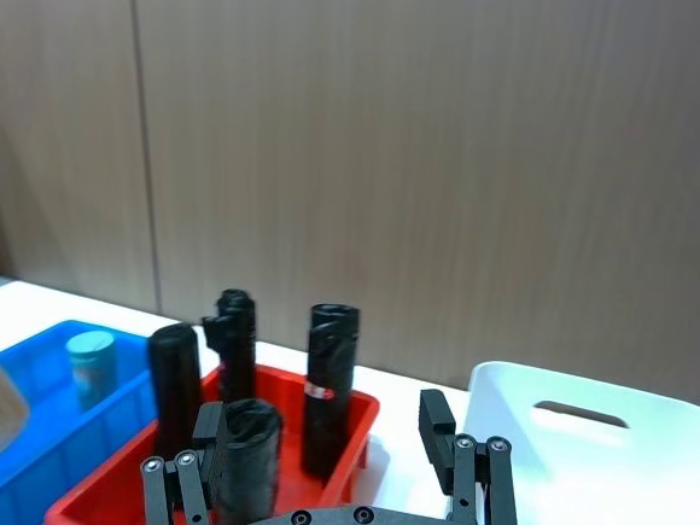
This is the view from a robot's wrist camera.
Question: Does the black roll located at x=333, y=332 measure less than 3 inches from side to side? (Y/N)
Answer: Y

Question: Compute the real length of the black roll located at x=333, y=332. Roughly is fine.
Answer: Lengthwise, the black roll located at x=333, y=332 comes in at around 7 inches.

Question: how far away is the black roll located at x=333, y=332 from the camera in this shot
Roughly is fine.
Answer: The distance from the camera to the black roll located at x=333, y=332 is 16 inches.

